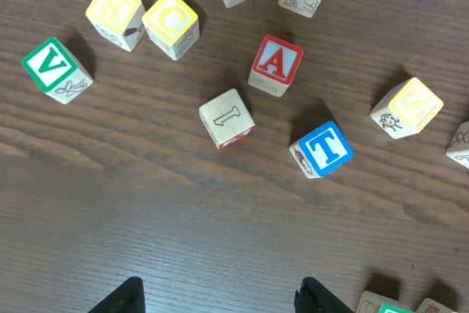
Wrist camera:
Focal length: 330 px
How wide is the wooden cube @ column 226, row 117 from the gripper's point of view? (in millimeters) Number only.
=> 31
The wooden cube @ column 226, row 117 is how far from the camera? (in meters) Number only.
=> 0.226
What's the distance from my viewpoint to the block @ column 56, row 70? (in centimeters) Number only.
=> 22.6
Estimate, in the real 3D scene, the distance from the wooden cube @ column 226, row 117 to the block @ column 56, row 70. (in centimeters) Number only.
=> 12.3
